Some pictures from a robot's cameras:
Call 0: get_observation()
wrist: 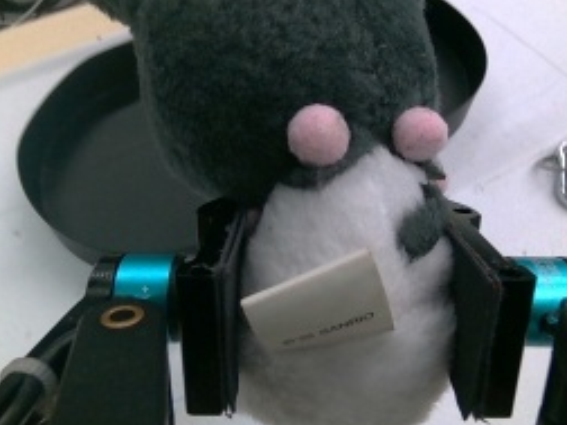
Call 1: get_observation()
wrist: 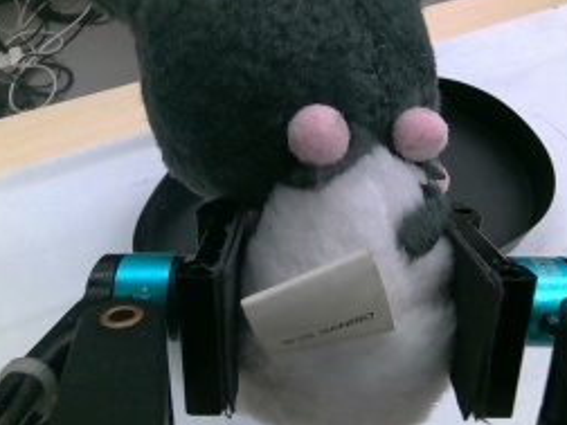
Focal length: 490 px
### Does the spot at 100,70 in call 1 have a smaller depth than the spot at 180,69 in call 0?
no

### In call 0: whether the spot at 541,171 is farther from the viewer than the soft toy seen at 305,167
yes

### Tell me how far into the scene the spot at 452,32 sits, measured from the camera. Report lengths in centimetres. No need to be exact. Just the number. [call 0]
34

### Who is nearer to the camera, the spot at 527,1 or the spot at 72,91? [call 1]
spot at 527,1

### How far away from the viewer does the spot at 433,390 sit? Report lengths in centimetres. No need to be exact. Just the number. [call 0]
8

